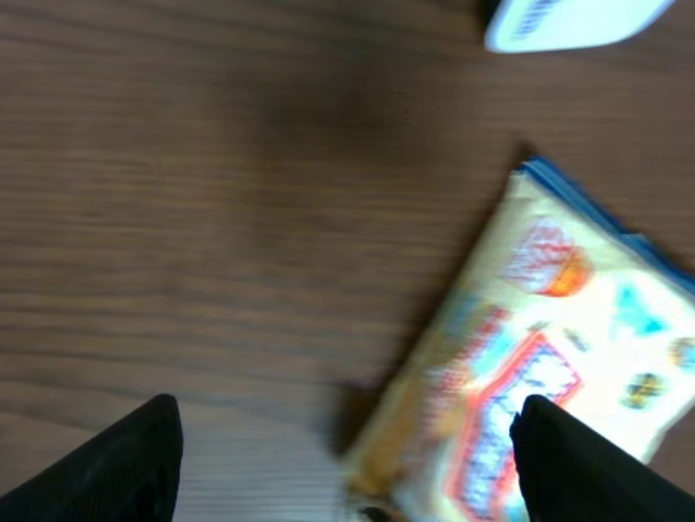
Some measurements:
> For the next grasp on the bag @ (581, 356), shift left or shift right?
Right
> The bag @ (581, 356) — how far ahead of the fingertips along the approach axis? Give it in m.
Around 0.102m
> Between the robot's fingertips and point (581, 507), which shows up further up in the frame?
The robot's fingertips
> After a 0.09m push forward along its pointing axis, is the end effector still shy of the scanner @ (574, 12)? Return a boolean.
True
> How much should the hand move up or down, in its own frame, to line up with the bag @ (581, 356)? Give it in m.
Down: 0.063m
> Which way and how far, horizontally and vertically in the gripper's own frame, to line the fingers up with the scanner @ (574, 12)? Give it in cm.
Right: 10.0cm, then up: 7.4cm
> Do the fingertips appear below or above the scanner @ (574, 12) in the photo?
Below
